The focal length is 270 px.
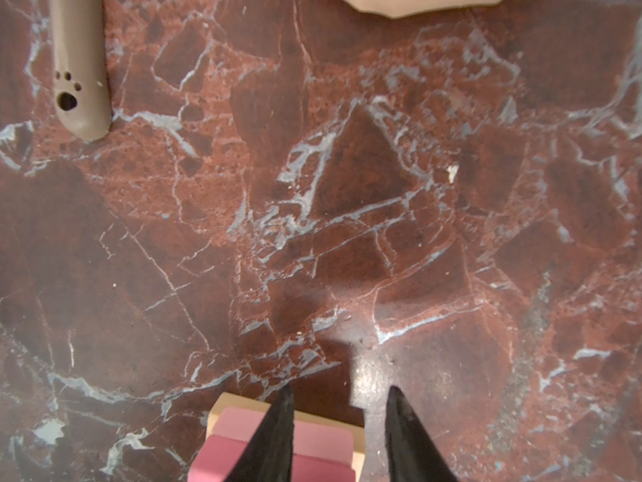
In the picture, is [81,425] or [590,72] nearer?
[590,72]

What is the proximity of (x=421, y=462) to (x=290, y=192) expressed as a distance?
0.10 metres

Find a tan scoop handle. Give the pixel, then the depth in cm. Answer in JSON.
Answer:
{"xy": [80, 70], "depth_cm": 11.6}

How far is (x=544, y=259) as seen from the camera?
110 mm

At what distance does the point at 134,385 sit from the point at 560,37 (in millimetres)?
243

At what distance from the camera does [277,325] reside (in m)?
0.13

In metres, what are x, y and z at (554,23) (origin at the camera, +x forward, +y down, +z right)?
(0.095, -0.075, 0.086)

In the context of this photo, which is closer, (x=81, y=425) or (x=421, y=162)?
(x=421, y=162)

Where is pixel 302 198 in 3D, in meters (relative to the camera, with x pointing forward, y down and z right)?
(0.120, -0.018, -0.008)

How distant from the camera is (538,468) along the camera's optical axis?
12.7cm

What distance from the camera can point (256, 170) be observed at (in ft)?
0.40

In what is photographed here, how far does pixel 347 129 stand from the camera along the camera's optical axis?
112 mm

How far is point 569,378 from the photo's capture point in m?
0.12

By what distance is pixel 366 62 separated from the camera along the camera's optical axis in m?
0.11

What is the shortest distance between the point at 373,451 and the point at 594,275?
0.13 m

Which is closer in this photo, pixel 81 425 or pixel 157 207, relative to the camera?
pixel 157 207

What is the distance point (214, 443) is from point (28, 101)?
0.530 ft

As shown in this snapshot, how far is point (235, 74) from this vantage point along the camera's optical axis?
11.5 centimetres
